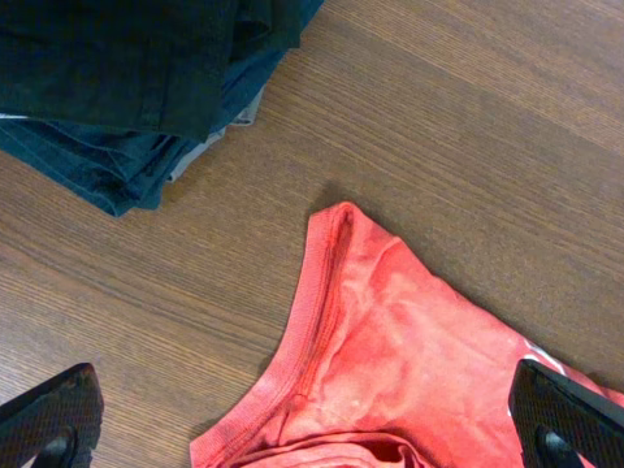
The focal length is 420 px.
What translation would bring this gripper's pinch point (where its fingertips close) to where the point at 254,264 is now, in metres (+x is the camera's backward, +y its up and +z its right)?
(-0.211, 0.012, -0.040)

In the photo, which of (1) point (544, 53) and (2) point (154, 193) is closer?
(2) point (154, 193)

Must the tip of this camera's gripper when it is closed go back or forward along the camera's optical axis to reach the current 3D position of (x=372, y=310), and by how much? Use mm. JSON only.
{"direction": "forward", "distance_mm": 209}

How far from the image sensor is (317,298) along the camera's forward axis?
30.4cm

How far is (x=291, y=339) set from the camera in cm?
29.9

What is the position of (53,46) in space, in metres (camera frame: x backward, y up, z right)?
(-0.238, 0.107, -0.148)

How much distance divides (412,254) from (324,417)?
132 mm

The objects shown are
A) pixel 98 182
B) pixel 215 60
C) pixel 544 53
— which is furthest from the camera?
pixel 544 53

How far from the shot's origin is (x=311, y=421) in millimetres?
292

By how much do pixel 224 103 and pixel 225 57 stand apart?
0.112ft

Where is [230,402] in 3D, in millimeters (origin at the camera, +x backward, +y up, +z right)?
(-291, -117, -56)

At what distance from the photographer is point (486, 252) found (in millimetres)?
335

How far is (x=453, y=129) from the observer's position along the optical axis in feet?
1.13

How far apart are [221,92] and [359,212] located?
12.7 cm

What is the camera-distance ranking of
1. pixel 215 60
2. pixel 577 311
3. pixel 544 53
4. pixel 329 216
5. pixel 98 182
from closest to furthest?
pixel 215 60, pixel 98 182, pixel 329 216, pixel 577 311, pixel 544 53

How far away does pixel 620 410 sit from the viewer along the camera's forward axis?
69 millimetres

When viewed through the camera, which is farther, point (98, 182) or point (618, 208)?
point (618, 208)

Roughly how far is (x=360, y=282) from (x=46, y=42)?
0.24 metres

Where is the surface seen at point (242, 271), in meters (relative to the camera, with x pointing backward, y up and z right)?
(-0.304, -0.027, -0.050)

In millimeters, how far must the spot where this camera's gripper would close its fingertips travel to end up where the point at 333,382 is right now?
214

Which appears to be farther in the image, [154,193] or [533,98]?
[533,98]

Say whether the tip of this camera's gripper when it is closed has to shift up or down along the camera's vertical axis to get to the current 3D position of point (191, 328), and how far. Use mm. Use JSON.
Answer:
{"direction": "down", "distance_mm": 32}

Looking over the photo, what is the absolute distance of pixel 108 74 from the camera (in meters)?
0.24

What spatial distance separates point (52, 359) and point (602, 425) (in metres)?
0.31

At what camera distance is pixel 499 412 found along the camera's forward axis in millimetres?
310

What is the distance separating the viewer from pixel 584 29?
1.237 ft

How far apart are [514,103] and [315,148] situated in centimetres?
17.7
